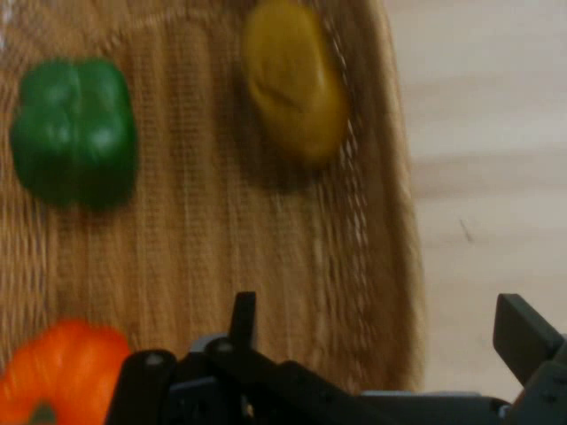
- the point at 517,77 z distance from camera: 0.332 m
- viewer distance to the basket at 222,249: 0.330 m
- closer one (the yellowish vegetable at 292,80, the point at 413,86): the yellowish vegetable at 292,80
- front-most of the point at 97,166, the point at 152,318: the point at 97,166
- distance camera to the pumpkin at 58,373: 0.281 m
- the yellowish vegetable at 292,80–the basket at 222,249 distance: 0.113 m
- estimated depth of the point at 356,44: 0.279 m
